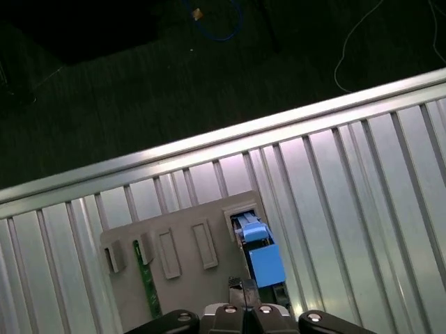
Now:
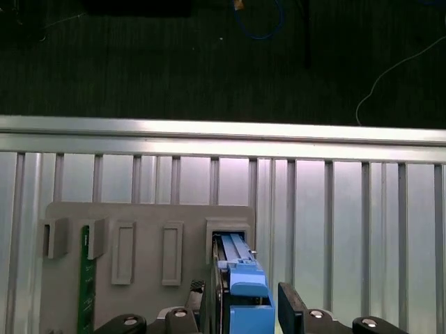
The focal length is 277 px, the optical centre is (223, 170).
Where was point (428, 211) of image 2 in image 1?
[396, 150]
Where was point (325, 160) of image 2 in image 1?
[302, 136]
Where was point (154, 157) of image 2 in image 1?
[169, 174]
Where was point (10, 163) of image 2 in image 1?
[62, 212]
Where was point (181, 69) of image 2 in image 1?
[164, 89]
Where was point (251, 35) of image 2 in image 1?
[217, 38]
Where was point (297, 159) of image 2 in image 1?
[280, 142]
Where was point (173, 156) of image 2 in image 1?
[183, 169]
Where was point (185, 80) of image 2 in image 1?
[170, 97]
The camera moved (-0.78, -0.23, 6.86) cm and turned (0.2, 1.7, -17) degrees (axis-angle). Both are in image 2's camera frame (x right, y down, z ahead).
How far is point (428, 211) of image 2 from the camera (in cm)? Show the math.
Match in image 1: (396, 150)
Lens distortion: small
Without the rotation = (396, 150) rotated by (-0.2, -1.7, 17) degrees = (383, 201)
Shift in x = 383 - 428 = -45 px
Pixels from centre = 383 - 223 = 160 px
Depth = (focal length * move right - pixels from centre * move ahead) / shift = (277 * (-0.78) - 160 * 6.86) / (-45) = (-216.06 - 1097.6) / (-45) = -1313.66 / (-45) = 29.2 cm
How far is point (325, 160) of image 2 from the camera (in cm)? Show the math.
Match in image 1: (302, 136)
Lens distortion: small
Without the rotation = (302, 136) rotated by (-0.2, -1.7, 17) degrees = (300, 160)
Shift in x = 300 - 325 = -25 px
Pixels from centre = 300 - 223 = 77 px
Depth = (focal length * move right - pixels from centre * move ahead) / shift = (277 * (-0.78) - 77 * 6.86) / (-25) = (-216.06 - 528.22) / (-25) = -744.28 / (-25) = 29.8 cm
